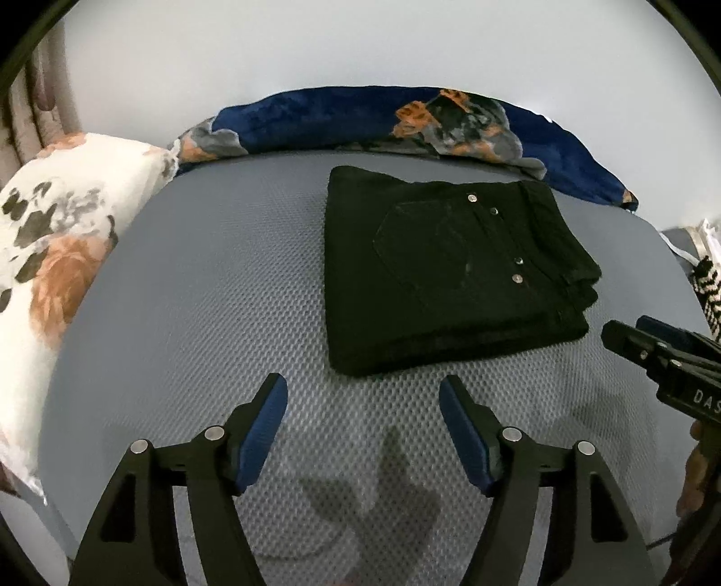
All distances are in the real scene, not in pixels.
As the crow flies, the spot at column 308, row 437 to the spot at column 403, row 136 is 16.8 inches.
Comparing the spot at column 537, row 307 with the spot at column 403, row 136, the object at greater depth is the spot at column 403, row 136.
Of the spot at column 194, row 259 and the spot at column 308, row 437, the one nearer the lens is the spot at column 308, row 437.
The distance from the camera to the spot at column 593, row 371 is 7.6 inches.
